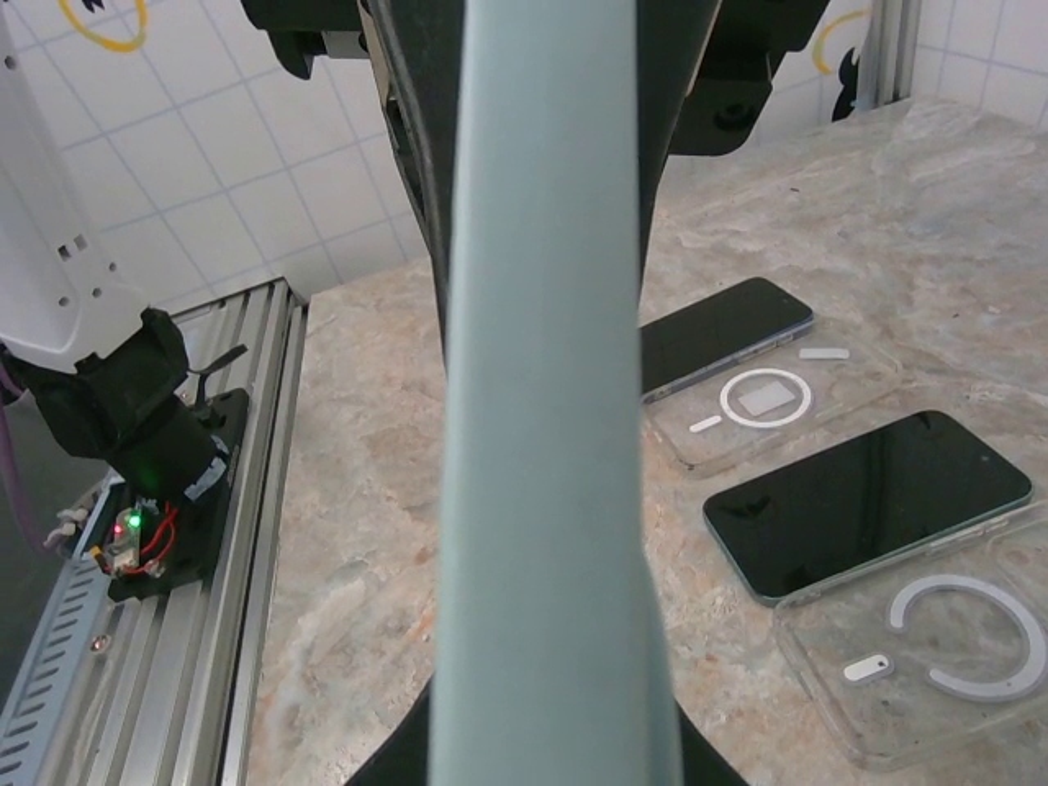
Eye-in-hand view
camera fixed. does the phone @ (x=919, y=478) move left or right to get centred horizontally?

left

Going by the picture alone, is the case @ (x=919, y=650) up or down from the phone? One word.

down

